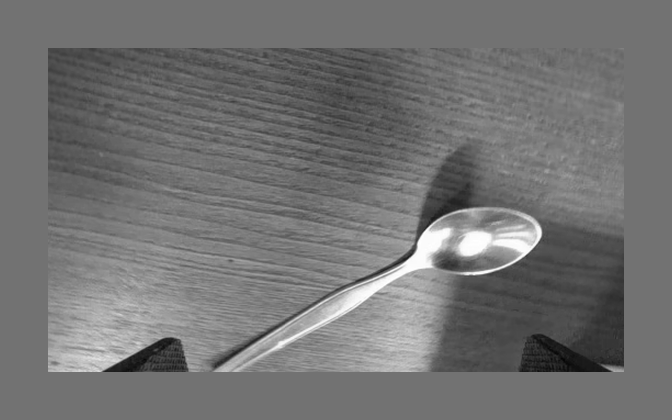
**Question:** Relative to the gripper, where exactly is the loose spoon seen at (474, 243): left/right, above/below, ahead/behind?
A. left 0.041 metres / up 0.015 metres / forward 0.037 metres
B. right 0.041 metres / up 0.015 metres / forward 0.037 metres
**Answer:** B.

